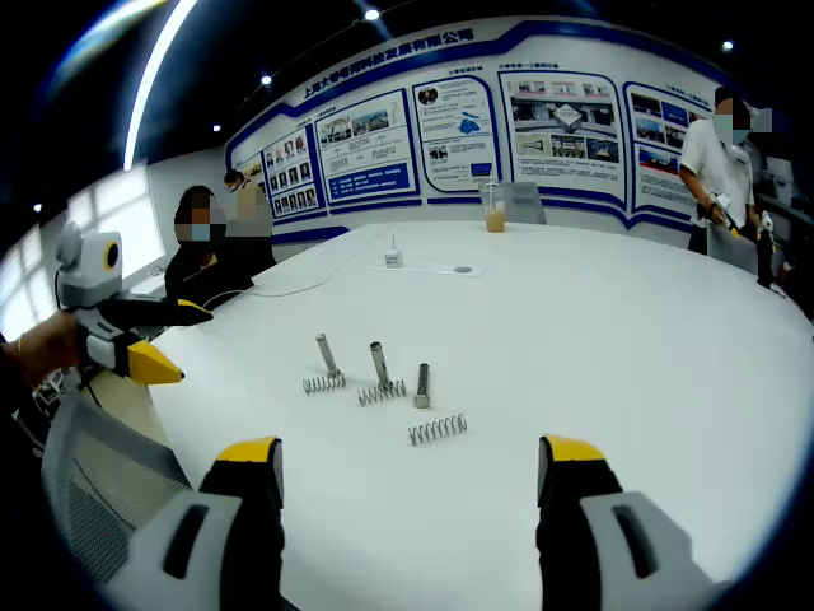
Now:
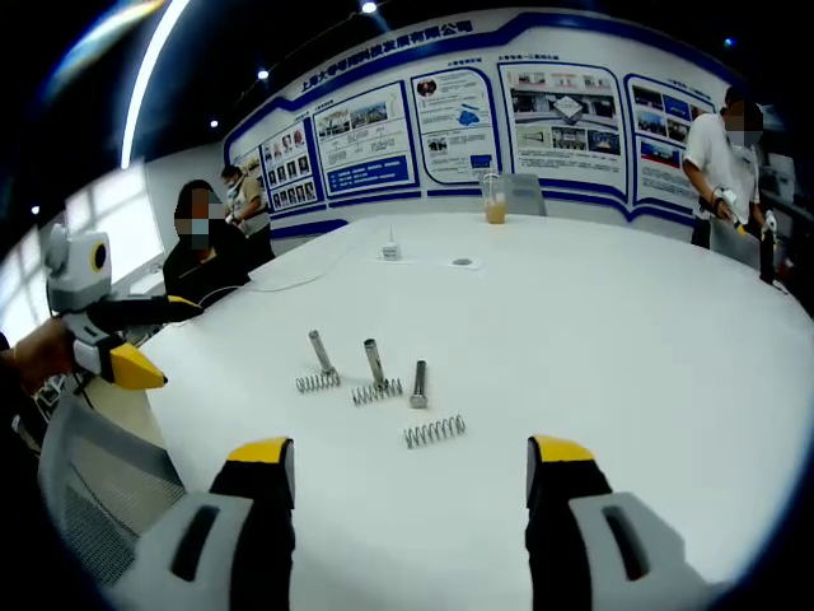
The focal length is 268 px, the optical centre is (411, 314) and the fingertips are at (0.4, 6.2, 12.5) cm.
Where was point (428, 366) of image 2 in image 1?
[431, 369]
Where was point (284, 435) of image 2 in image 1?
[273, 435]
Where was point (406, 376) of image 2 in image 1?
[410, 377]
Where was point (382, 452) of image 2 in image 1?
[384, 451]
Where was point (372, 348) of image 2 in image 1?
[377, 350]
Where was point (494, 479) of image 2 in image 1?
[496, 474]
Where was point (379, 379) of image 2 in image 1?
[384, 381]
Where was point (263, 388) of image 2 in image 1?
[269, 390]
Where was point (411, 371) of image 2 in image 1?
[414, 373]
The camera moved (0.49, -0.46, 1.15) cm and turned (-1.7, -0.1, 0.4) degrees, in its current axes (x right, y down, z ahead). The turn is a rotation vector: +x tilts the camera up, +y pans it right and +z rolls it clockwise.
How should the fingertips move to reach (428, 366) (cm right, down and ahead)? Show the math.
In image 1: (431, 369)
Lens distortion: small
With the camera's turn undone = (431, 369) rotated by (1.7, 0.1, -0.4) degrees = (432, 361)
Shift in y = 361 − 366 = -5 px, too small to triangulate
Estimated depth ≈ 29.8 cm
Right of the camera = (x − centre x) × depth ÷ focal length = (428 − 411) × 29.8 ÷ 268 = 1.9 cm
Down from the camera = (y − centre y) × depth ÷ focal length = (366 − 314) × 29.8 ÷ 268 = 5.8 cm
Offset = (right, down, depth) − fingertips = (1.9, 5.8, 29.8) − (0.4, 6.2, 12.5) = (1.5, -0.4, 17.3) cm
Between the fingers? no
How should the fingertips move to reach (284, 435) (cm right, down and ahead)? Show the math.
In image 1: (273, 435)
Lens distortion: too large to triangulate
Estimated depth ≈ 22.9 cm
Right of the camera ≈ -12.8 cm
Down from the camera ≈ 12.2 cm
Offset = (right, down, depth) − fingertips = (-12.8, 12.2, 22.9) − (0.4, 6.2, 12.5) = (-13.2, 6.0, 10.4) cm
Between the fingers? no
